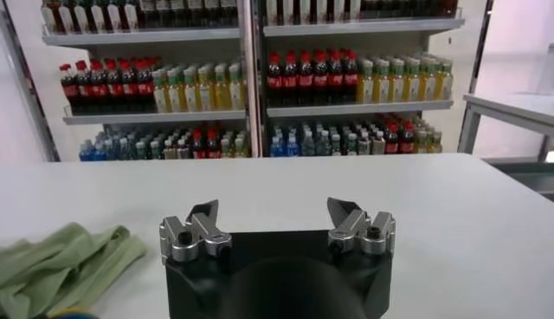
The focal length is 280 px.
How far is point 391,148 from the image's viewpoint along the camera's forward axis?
138.3 cm

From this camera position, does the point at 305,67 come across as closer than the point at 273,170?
No

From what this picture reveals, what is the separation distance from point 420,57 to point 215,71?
3.199 feet

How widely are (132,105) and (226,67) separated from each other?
0.486m

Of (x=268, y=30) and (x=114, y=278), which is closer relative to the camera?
(x=114, y=278)

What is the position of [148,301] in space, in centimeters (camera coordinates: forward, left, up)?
(26.4, 12.3, -13.1)

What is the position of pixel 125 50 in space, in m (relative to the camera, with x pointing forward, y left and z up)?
(1.505, 0.829, 0.587)

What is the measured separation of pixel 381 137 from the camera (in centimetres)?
137.8

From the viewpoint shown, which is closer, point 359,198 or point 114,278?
point 114,278

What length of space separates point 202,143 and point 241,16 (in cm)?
61.8

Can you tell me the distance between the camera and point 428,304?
24.7 cm

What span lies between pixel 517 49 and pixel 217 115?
6.193ft

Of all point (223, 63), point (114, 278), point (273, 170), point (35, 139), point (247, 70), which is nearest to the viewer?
point (114, 278)

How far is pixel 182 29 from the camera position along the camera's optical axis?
1.253 m

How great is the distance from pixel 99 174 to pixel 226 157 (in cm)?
89.8

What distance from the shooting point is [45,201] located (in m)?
0.443

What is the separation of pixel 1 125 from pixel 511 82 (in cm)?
338.0

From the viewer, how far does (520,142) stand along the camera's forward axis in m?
1.986

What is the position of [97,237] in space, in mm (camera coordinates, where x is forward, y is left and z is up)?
(346, 225, -95)

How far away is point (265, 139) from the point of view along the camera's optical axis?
1.333m

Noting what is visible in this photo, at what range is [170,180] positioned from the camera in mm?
500

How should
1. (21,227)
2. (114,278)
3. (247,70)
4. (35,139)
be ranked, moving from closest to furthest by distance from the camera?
(114,278) → (21,227) → (247,70) → (35,139)

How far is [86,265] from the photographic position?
0.311m
